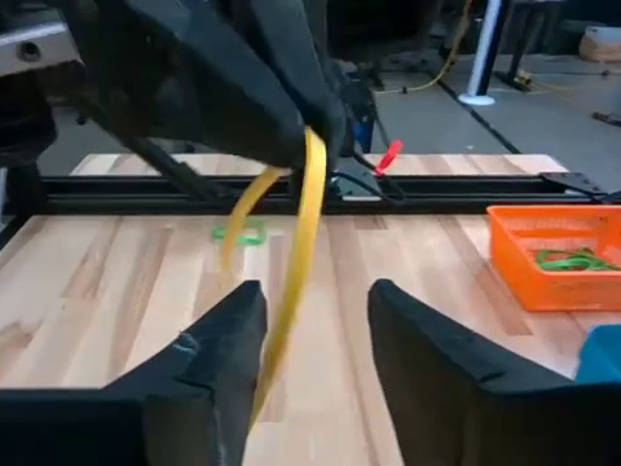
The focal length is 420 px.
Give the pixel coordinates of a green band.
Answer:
(242, 233)

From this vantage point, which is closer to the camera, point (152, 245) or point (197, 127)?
point (197, 127)

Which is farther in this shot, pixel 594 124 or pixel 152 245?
pixel 594 124

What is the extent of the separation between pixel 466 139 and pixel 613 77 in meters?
2.471

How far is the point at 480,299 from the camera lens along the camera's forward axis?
16.56 inches

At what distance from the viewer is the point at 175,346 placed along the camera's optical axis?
69 mm

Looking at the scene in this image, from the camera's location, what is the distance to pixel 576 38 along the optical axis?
440.7 centimetres

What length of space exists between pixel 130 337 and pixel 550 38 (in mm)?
5232

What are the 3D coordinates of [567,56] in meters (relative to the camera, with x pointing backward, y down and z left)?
(-4.502, -1.836, -2.661)

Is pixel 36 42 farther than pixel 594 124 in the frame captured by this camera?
No

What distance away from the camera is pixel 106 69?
4.23 inches

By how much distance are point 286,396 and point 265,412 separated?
20mm

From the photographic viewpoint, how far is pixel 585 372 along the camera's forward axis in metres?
0.299

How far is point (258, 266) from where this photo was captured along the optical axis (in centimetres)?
44.7

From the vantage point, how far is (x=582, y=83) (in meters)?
4.120

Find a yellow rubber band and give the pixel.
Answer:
(302, 234)

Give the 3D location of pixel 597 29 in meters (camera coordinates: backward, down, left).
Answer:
(-4.313, -2.022, -2.836)

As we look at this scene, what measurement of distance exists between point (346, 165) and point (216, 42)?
1.617 feet

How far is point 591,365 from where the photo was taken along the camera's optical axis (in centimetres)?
29.3
